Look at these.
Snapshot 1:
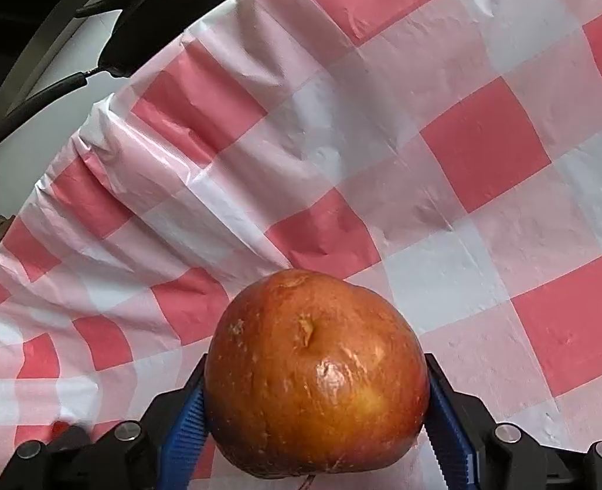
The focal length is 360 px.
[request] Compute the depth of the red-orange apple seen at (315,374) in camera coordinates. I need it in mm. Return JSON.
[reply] {"estimate_mm": 75}
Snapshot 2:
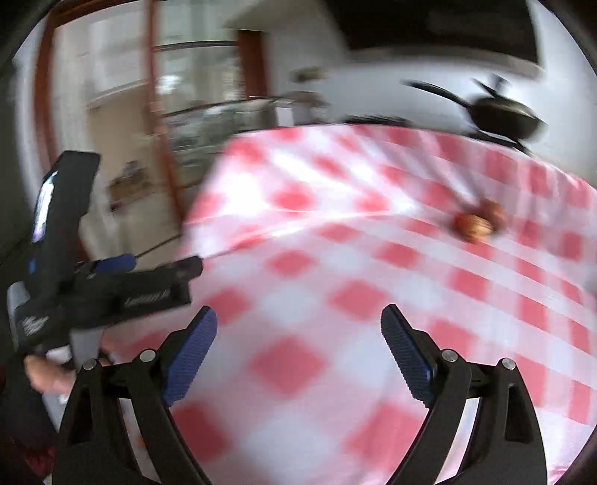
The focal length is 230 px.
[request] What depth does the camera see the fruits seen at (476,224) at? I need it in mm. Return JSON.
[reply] {"estimate_mm": 321}
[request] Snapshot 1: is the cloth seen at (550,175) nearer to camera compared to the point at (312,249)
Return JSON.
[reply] {"estimate": true}
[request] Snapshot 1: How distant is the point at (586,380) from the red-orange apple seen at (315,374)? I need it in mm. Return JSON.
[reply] {"estimate_mm": 111}
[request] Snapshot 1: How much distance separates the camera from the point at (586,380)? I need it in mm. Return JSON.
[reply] {"estimate_mm": 99}
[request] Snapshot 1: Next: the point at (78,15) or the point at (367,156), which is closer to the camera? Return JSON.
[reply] {"estimate": "point at (367,156)"}
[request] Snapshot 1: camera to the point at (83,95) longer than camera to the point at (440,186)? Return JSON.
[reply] {"estimate": true}
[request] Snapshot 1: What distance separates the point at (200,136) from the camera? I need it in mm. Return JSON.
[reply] {"estimate_mm": 186}
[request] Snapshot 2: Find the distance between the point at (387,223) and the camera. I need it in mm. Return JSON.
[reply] {"estimate_mm": 426}
